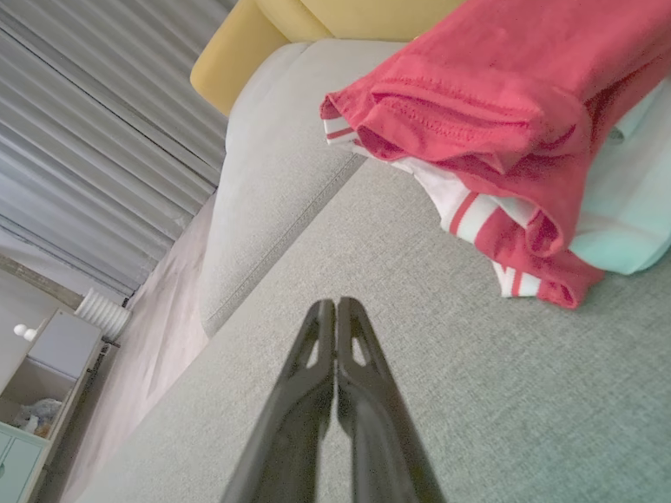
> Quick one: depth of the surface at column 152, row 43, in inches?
126.1 inches
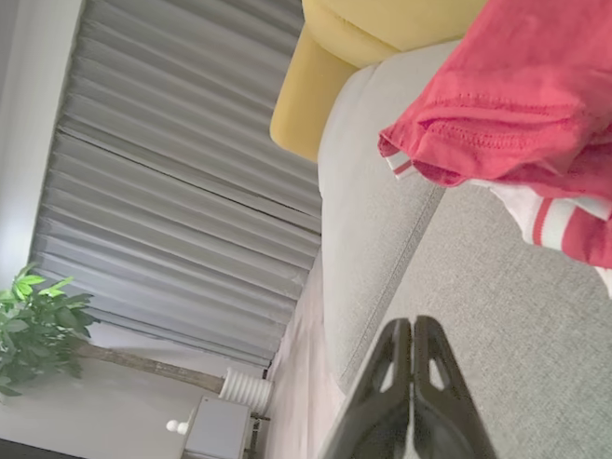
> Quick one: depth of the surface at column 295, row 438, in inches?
87.4 inches
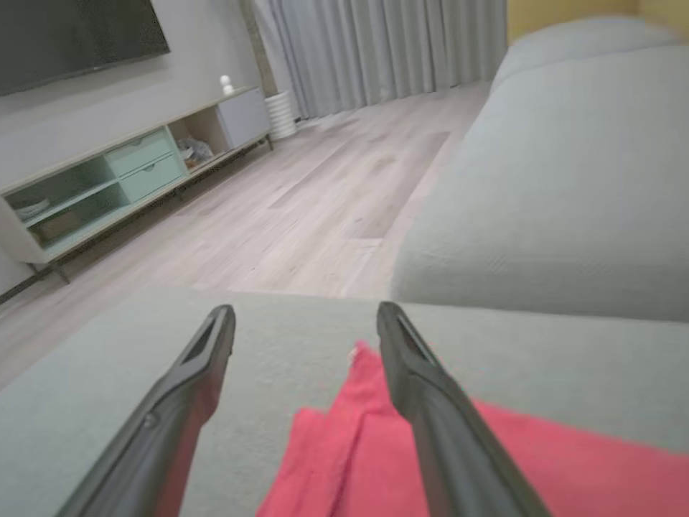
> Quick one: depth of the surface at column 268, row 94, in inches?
122.0 inches
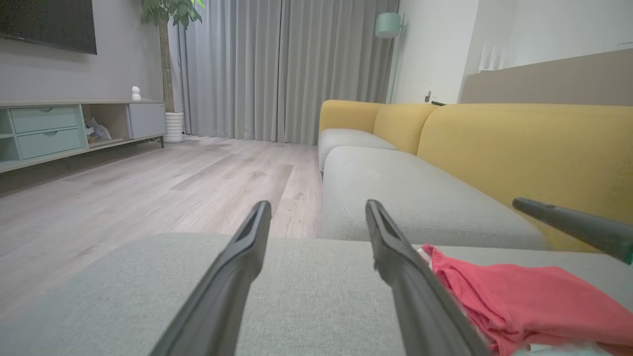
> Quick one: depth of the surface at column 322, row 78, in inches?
133.2 inches
